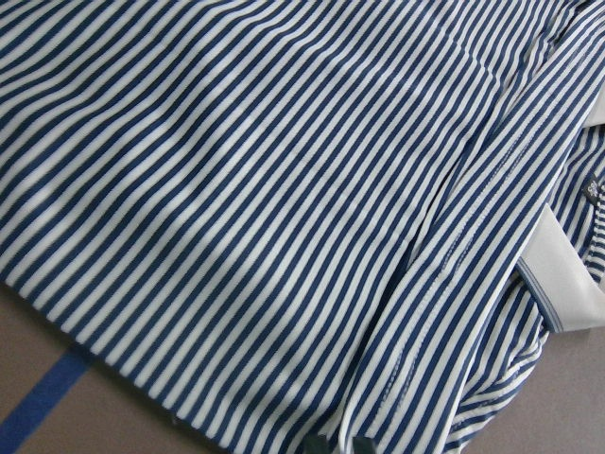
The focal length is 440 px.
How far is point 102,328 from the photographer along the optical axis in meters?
0.162

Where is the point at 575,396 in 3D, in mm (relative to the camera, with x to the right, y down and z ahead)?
(141, 89, 226)

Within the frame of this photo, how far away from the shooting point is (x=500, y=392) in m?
0.203

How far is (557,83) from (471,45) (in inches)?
2.29

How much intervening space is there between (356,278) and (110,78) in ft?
0.453

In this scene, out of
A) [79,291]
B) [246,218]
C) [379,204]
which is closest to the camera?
[79,291]

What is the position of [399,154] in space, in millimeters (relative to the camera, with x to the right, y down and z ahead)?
(49, -36, 224)

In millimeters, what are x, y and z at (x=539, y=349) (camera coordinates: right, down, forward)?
(118, 62, 219)

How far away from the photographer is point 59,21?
184mm

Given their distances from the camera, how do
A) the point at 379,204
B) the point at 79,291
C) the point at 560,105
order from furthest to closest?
the point at 560,105 > the point at 379,204 > the point at 79,291

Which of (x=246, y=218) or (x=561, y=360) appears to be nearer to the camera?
(x=246, y=218)

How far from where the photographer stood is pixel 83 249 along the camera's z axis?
16.7 centimetres

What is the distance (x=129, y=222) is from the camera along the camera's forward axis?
173mm

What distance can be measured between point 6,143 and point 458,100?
21.7 cm

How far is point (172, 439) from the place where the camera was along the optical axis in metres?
0.164

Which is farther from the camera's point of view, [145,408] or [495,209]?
[495,209]

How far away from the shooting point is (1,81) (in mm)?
173

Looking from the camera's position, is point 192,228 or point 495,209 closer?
point 192,228

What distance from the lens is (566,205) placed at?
255 millimetres

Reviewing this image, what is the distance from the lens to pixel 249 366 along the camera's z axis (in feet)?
0.573

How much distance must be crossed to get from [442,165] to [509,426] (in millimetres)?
132

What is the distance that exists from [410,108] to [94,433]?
20.4cm

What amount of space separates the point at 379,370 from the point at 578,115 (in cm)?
19.8
